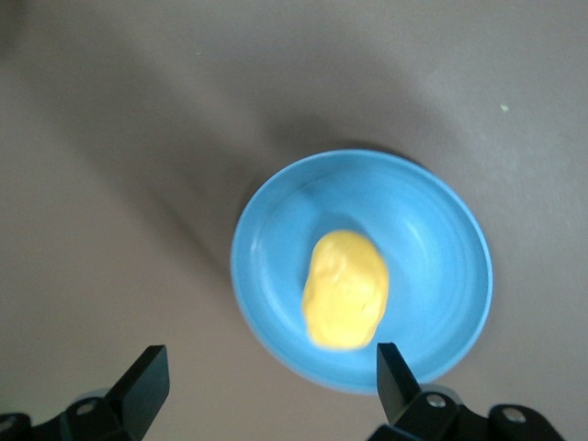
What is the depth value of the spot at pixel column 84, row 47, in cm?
It's about 31.4 centimetres away.

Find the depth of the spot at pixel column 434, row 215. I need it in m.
Approximately 0.251 metres.

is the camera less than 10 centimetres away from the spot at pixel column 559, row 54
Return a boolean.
False

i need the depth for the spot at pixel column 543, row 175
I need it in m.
Somewhere near 0.234 metres.

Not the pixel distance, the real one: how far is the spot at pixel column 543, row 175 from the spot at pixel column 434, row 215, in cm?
About 7.3 centimetres.

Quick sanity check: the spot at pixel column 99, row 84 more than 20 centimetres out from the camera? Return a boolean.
True

